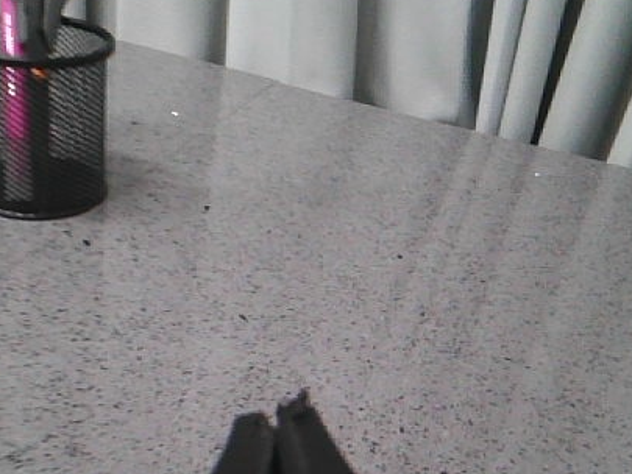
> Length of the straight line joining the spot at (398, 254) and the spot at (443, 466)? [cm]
17.0
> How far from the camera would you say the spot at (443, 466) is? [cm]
31.2
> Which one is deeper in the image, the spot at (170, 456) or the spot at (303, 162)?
spot at (303, 162)
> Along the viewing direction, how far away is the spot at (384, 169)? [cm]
57.0
